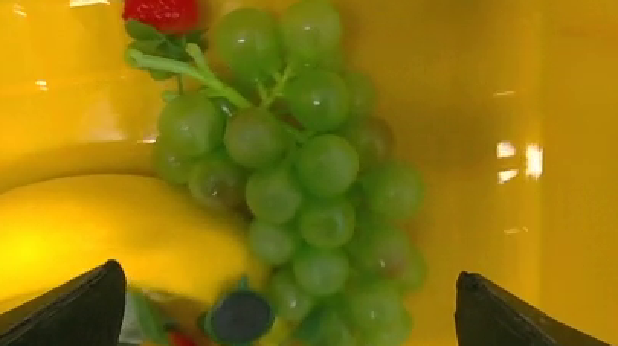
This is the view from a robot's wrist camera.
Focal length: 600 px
**In the camera view, does sliding the grapes at (295, 195) away from the banana mean moving it right or left?
Options: right | left**
right

**If you swept your gaze across the photo from one side edge to the other, which edge, right or left, should you start from to reach the banana as late as possible?
Options: right | left**
right

**If the tray at (589, 25) were pushed a little toward the left edge of the frame, would it get farther from the centre?
Options: yes | no**
no

